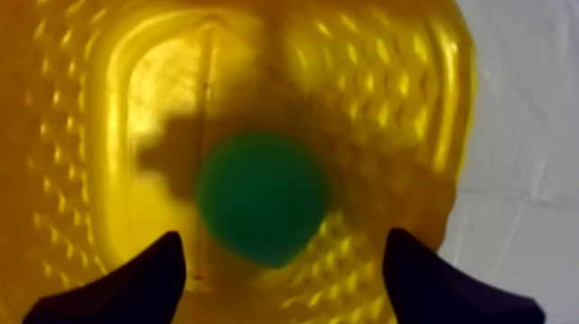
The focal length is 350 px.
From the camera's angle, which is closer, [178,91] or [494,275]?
[178,91]

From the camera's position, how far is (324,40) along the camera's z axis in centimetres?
17.9

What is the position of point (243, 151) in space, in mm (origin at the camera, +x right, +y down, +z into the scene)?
(-26, -6, 198)

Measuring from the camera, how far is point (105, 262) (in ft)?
0.655

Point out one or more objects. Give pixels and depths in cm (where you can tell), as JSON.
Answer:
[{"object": "yellow basket", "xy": [94, 128], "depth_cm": 17.9}, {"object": "green pear", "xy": [263, 198]}]

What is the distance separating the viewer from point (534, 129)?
9.66 inches

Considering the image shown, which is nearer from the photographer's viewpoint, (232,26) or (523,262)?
(232,26)

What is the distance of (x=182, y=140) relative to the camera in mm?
197

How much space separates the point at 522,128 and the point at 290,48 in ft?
0.663

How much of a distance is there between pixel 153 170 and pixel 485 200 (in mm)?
247

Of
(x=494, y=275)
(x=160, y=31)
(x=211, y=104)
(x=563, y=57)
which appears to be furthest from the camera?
(x=494, y=275)

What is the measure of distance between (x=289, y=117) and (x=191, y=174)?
67mm

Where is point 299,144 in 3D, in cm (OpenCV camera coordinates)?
(0.6, -1.0, 20.5)

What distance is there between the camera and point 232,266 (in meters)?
0.220

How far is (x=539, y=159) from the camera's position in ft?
0.834

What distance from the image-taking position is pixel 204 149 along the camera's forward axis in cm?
20.1

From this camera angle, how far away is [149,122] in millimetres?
191

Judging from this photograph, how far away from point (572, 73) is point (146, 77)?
13.75 inches
